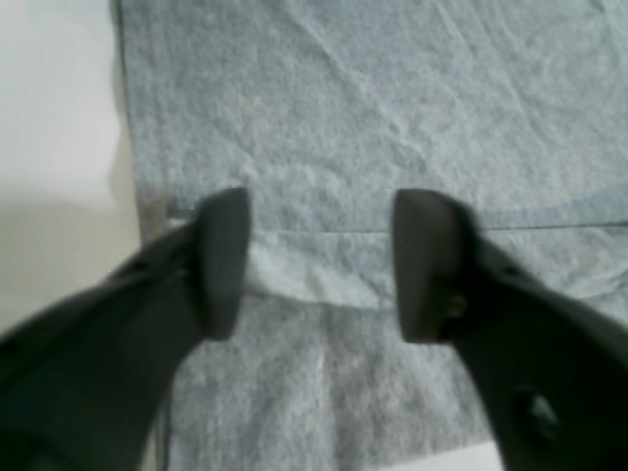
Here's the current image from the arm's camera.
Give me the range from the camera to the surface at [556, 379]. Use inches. 2.5 in from the camera.
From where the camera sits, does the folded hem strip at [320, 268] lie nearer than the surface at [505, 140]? Yes.
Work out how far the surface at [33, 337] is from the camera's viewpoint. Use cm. The camera is 5.8 cm from the surface at [33, 337].
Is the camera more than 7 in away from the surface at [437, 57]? Yes.
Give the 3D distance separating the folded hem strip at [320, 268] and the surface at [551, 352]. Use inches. The distance is about 5.2 in.
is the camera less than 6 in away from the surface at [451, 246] Yes.
